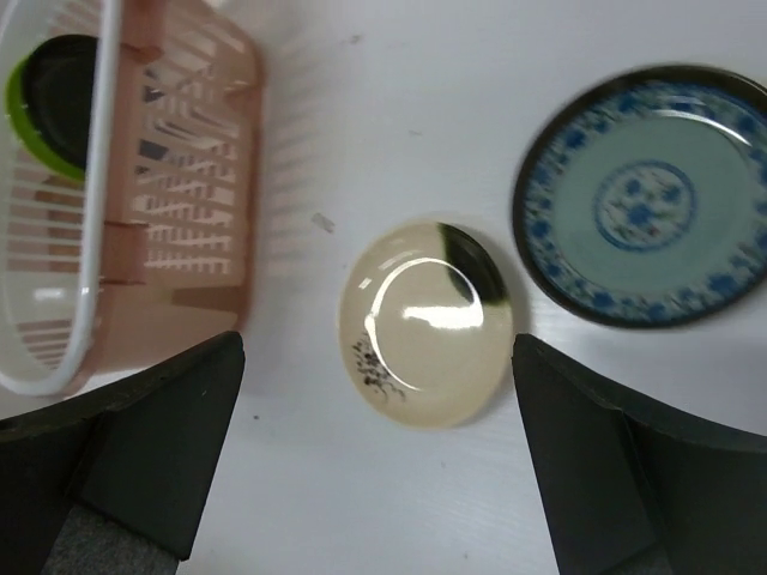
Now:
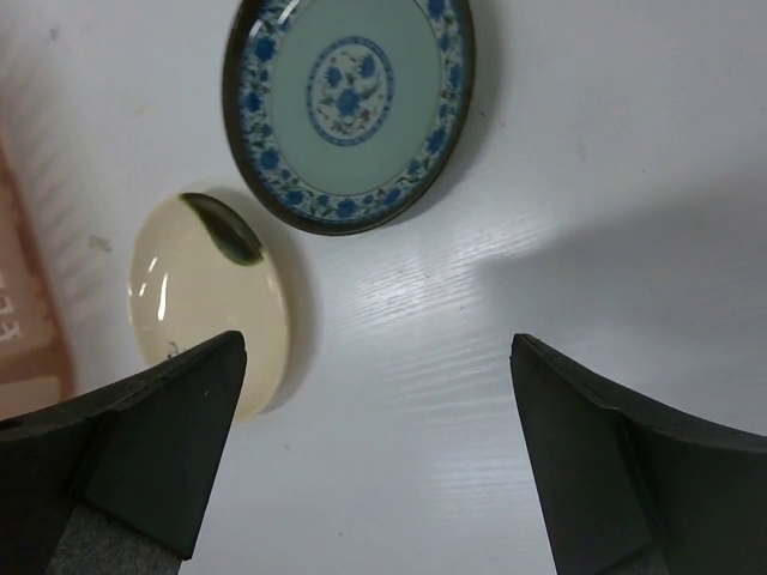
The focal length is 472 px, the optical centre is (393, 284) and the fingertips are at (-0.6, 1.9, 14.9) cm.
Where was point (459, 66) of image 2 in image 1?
out of view
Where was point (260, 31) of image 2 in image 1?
[576, 123]
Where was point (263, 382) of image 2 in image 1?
[451, 401]
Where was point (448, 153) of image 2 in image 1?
[731, 301]
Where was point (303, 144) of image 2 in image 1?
[577, 229]
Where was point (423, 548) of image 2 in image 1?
out of view
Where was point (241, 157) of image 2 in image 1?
[517, 218]
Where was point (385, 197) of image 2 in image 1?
[647, 307]
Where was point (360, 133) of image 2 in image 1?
[640, 244]
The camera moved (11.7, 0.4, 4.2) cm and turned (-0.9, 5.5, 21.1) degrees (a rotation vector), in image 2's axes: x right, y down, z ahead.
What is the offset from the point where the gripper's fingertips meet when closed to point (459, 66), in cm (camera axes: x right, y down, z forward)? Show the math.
Match in image 1: out of view, so can't triangulate
Depth by eye: about 20.5 cm
Right of the camera = (x - centre x) * depth / focal length = (459 - 393) * 20.5 / 472 = 2.9 cm
Down from the camera = (y - centre y) * depth / focal length = (66 - 284) * 20.5 / 472 = -9.5 cm
From the fingertips = (right, down, depth) - fingertips = (2.9, -9.5, 20.5) - (-0.6, 1.9, 14.9) = (3.5, -11.4, 5.6) cm
Between the fingers? no
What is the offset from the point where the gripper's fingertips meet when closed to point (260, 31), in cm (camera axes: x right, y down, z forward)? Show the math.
Match in image 1: (576, 123)
Lens distortion: small
Without the rotation = (576, 123) rotated by (0.9, -5.5, -21.1) degrees = (458, 73)
Shift in x = 458 - 260 = 198 px
Pixels from centre = 458 - 393 = 65 px
Depth = (focal length * move right - pixels from centre * move ahead) / shift = (472 * 11.7 - 65 * 4.2) / 198 = (5522.4 - 273) / 198 = 5249.4 / 198 = 26.5 cm
Right of the camera: about -7.6 cm
Down from the camera: about -14.4 cm
From the fingertips = (right, down, depth) - fingertips = (-7.6, -14.4, 26.5) - (-0.6, 1.9, 14.9) = (-7.0, -16.3, 11.6) cm
Between the fingers? no
